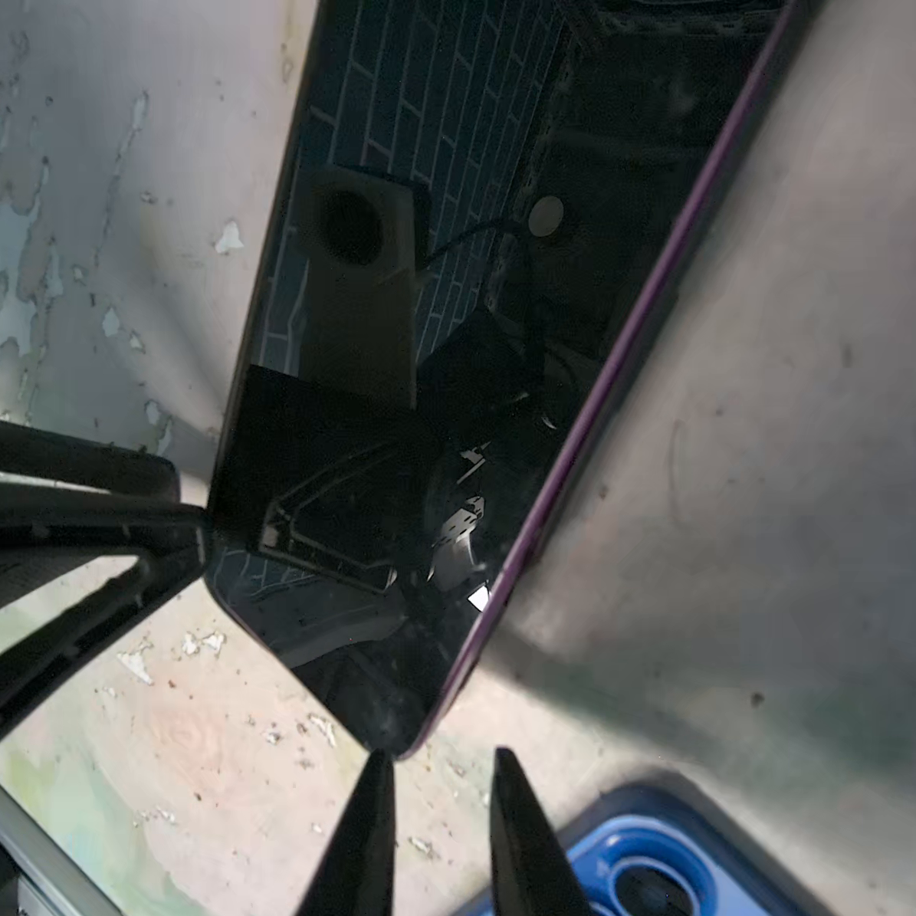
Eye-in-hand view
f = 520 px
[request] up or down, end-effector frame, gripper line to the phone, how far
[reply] Offset is 95 millimeters up.
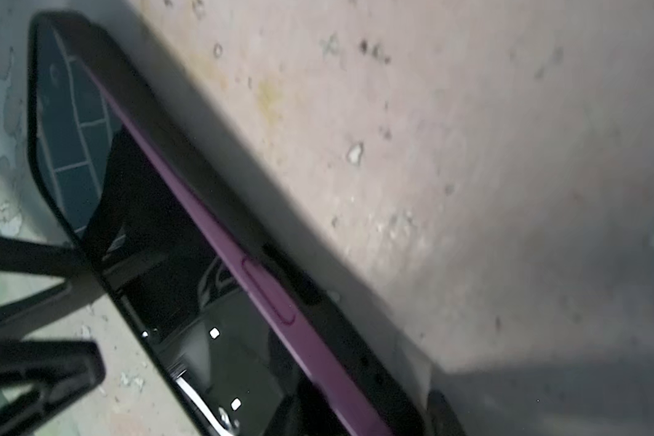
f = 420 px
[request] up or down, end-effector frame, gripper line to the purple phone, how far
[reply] Offset is 7 millimeters up.
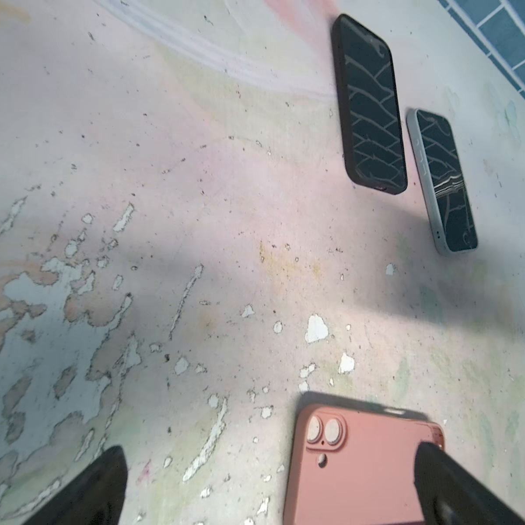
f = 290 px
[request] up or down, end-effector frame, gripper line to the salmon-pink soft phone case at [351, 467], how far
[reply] Offset is 103 millimeters down.
